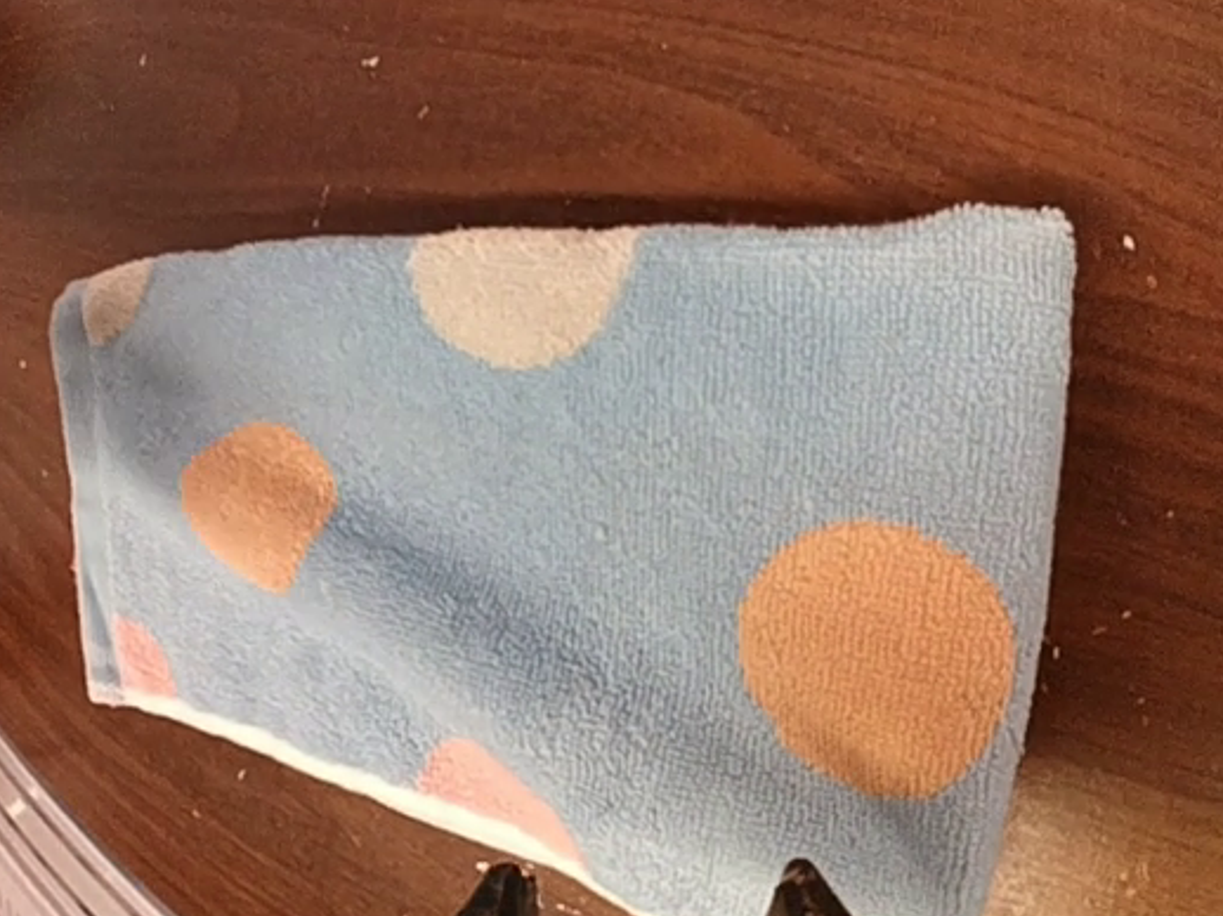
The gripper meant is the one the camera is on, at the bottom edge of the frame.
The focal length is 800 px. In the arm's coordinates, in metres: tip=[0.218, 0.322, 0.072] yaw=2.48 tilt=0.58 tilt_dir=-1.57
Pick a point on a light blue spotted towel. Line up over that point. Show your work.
Light blue spotted towel: pixel (617, 551)
Going straight down, the gripper lands at: (732, 798)
Error right in the picture ≈ -0.023 m
Error up in the picture ≈ 0.042 m
Picture right, in the arm's axes = (cos(yaw), sin(yaw)) = (cos(2.48), sin(2.48)) = (-0.789, 0.614)
Picture up, in the arm's axes = (-sin(yaw), cos(yaw)) = (-0.614, -0.789)
Move = error right * picture right + error up * picture up = -0.023 * (-0.789, 0.614) + 0.042 * (-0.614, -0.789) = (-0.008, -0.047) m
Target = tip + move = (0.218, 0.322) + (-0.008, -0.047) = (0.210, 0.275) m
Length of the move = sqrt((-0.008)^2 + (-0.047)^2) = 0.048 m
Already lined up (within 0.02 m)? 0.048 >= 0.02, so no
